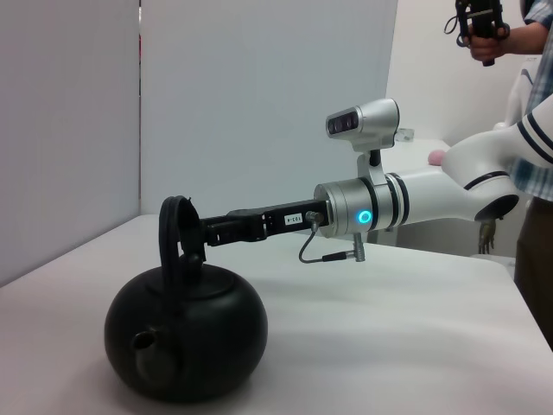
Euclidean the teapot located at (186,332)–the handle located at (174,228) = 8.0 cm.
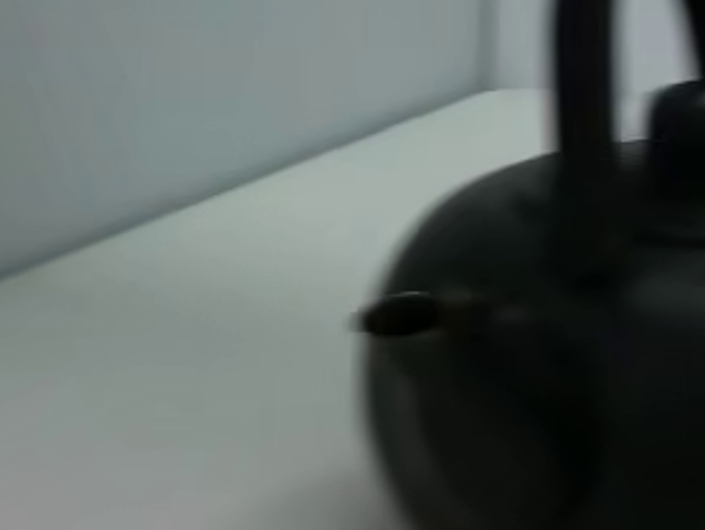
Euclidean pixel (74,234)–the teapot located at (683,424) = 34.1 cm.
